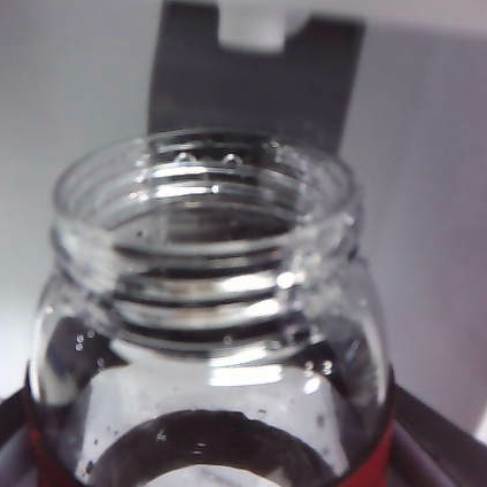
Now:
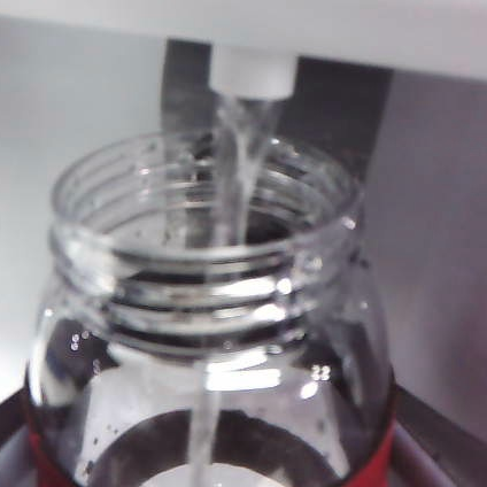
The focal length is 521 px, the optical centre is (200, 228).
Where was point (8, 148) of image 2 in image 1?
[35, 106]
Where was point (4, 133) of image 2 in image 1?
[31, 92]
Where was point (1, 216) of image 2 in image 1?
[26, 169]
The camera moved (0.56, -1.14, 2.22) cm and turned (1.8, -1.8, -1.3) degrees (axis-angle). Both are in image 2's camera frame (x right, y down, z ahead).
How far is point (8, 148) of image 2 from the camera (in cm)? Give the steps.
Match in image 1: (35, 106)
Lens distortion: small
With the camera's turn undone = (35, 106) rotated by (-1.8, 1.8, 1.3) degrees = (56, 121)
Disparity in x = 56 - 8 = 48 px
Pixels from centre = 56 - 200 = -144 px
Depth = (focal length × move right - pixels from centre × move ahead) / disparity = (521 × 0.56 - (-144) × 2.22) / 48 = (291.76 - (-319.68)) / 48 = 611.44 / 48 = 12.7 cm
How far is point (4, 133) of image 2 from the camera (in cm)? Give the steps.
Match in image 1: (31, 92)
Lens distortion: small
With the camera's turn undone = (31, 92) rotated by (-1.8, 1.8, 1.3) degrees = (53, 107)
Disparity in x = 53 - 4 = 49 px
Pixels from centre = 53 - 200 = -147 px
Depth = (focal length × move right - pixels from centre × move ahead) / disparity = (521 × 0.56 - (-147) × 2.22) / 49 = (291.76 - (-326.34)) / 49 = 618.1 / 49 = 12.6 cm
